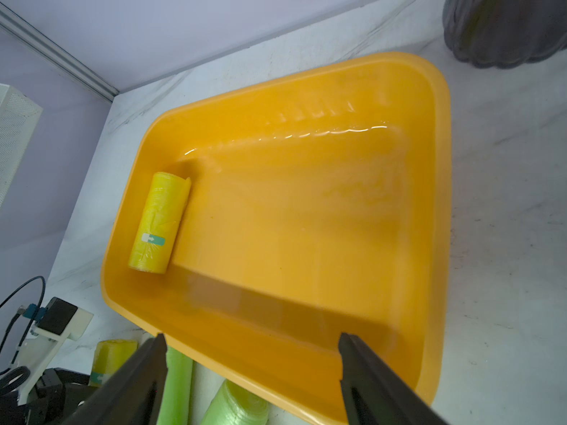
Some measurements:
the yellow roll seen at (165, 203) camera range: 33.6 centimetres
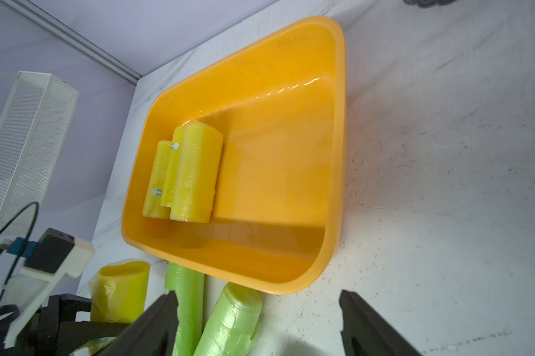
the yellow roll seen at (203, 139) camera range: 31.1 centimetres
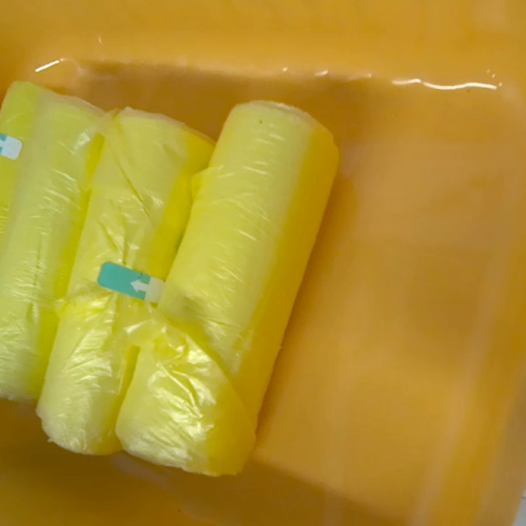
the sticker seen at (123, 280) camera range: 20.3 centimetres
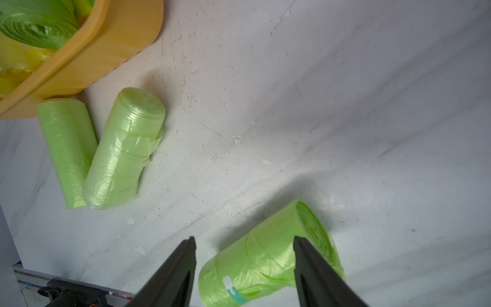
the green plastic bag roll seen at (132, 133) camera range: 17.3 centimetres
